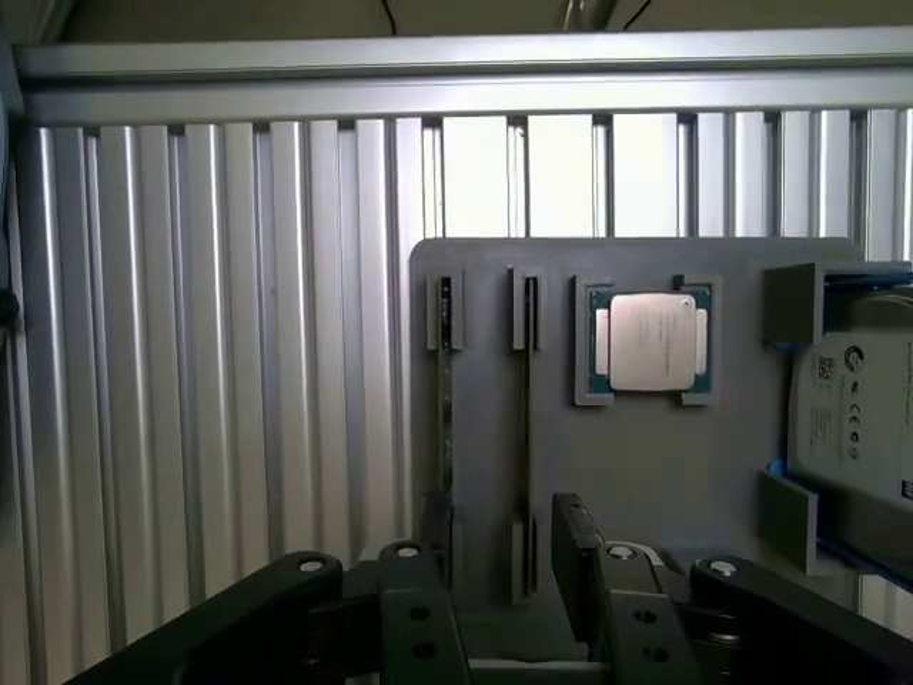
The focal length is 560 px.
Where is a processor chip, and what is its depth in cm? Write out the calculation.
Pixel: (654, 356)
Opposite edges: (654, 293), (657, 390)
Span in pixels = √((657 - 654)² + (390 - 293)²) = 97 px
Real span ≈ 4.2 cm
Depth = focal length · real span / span in pixels = 560 · 4.2 / 97 = 24.2 cm
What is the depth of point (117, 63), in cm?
25.9
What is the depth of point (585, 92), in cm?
26.0
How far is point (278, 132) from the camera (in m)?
0.262
